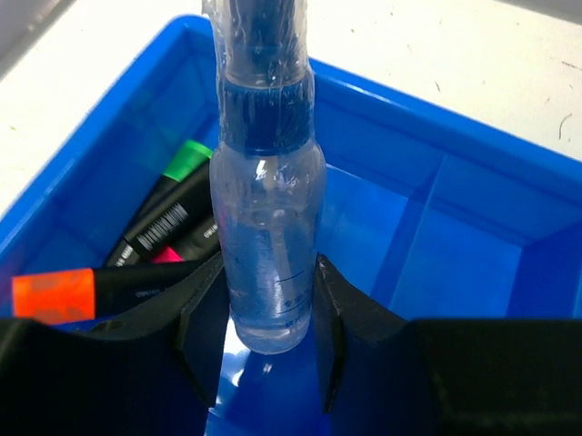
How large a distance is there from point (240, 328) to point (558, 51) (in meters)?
0.362

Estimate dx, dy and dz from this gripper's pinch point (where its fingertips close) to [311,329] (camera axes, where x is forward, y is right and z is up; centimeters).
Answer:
(6.9, 2.2, -4.9)

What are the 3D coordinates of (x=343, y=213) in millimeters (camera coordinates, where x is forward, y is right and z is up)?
(247, 41, 6)

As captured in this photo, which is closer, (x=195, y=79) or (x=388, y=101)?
(x=388, y=101)

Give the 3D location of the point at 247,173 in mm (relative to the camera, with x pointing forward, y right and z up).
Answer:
(94, -10, 13)

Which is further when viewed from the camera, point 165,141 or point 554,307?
point 165,141

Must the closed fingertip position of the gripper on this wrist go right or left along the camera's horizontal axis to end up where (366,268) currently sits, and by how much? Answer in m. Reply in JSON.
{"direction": "right", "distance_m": 0.060}

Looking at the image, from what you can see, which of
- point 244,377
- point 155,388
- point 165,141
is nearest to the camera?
point 155,388

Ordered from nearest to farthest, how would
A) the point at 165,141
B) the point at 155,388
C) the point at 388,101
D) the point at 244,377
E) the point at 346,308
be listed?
the point at 155,388 → the point at 346,308 → the point at 388,101 → the point at 244,377 → the point at 165,141

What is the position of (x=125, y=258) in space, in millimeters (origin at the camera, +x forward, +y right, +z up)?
(214, -96, -22)

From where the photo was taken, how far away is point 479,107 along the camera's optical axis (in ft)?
0.941

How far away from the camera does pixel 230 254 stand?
115 millimetres

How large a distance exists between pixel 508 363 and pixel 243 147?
0.074 meters

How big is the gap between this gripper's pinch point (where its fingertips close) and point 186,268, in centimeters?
7.2

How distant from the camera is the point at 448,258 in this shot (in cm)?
23.8

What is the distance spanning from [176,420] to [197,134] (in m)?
0.217

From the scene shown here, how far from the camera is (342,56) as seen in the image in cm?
30.4

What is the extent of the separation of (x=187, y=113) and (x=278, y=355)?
0.551 feet

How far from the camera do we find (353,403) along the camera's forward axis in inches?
2.50

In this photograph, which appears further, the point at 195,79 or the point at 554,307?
the point at 195,79

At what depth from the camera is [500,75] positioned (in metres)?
0.299

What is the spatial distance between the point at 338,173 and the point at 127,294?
0.521 feet

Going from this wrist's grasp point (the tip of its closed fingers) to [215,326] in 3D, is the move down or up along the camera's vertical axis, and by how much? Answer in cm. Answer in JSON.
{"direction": "down", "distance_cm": 1.7}

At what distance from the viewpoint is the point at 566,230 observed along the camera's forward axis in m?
0.204

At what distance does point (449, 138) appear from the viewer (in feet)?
0.610

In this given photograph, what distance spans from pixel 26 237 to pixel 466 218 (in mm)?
256

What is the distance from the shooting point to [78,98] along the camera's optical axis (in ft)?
0.938
